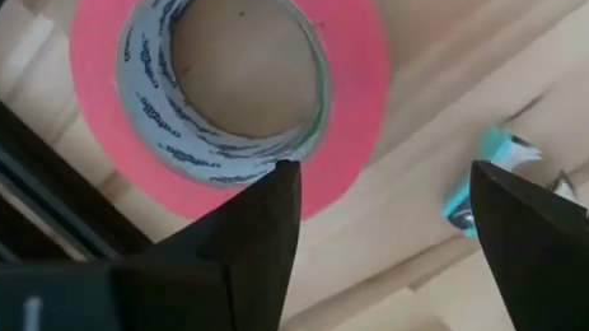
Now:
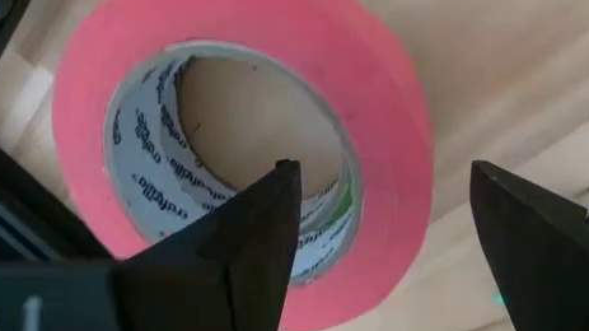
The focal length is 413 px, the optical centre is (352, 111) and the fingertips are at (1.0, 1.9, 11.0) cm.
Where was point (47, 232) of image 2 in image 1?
[40, 173]
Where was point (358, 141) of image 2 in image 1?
[330, 48]
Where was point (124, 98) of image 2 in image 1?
[136, 19]
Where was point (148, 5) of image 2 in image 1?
out of view
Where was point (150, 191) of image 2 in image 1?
[150, 110]
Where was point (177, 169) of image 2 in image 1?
[170, 102]
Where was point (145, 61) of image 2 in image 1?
out of view
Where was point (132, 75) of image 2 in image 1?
out of view
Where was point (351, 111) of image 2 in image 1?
[325, 18]
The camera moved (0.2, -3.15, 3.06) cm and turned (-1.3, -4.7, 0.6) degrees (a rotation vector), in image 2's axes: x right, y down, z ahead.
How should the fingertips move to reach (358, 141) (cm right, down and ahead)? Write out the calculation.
Match in image 1: (330, 48)
Lens distortion: small
Without the rotation = (330, 48) rotated by (1.3, 4.7, -0.6) degrees = (363, 39)
Disparity in y = 39 - 141 = -102 px
Pixels from centre = 39 - 111 = -72 px
Depth = (focal length * move down - pixels from centre * move ahead) / disparity = (413 * (-3.15) - (-72) * 3.06) / (-102) = (-1300.95 - (-220.32)) / (-102) = -1080.63 / (-102) = 10.6 cm
Right of the camera = (x - centre x) * depth / focal length = (358 - 352) * 10.6 / 413 = 0.2 cm
Down from the camera = (y - centre y) * depth / focal length = (141 - 111) * 10.6 / 413 = 0.8 cm
From the fingertips = (right, down, depth) - fingertips = (0.2, 0.8, 10.6) - (1.0, 1.9, 11.0) = (-0.8, -1.1, -0.4) cm
Between the fingers? maybe
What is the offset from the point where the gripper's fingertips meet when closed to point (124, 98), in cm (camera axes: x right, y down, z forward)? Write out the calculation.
Match in image 1: (136, 19)
Lens distortion: small
Without the rotation = (136, 19) rotated by (1.3, 4.7, -0.6) degrees = (176, 15)
Disparity in y = 15 - 98 = -83 px
Pixels from centre = 15 - 111 = -96 px
Depth = (focal length * move down - pixels from centre * move ahead) / disparity = (413 * (-3.15) - (-96) * 3.06) / (-83) = (-1300.95 - (-293.76)) / (-83) = -1007.19 / (-83) = 12.1 cm
Right of the camera = (x - centre x) * depth / focal length = (124 - 352) * 12.1 / 413 = -6.7 cm
Down from the camera = (y - centre y) * depth / focal length = (98 - 111) * 12.1 / 413 = -0.4 cm
From the fingertips = (right, down, depth) - fingertips = (-6.7, -0.4, 12.1) - (1.0, 1.9, 11.0) = (-7.7, -2.3, 1.1) cm
Between the fingers? no
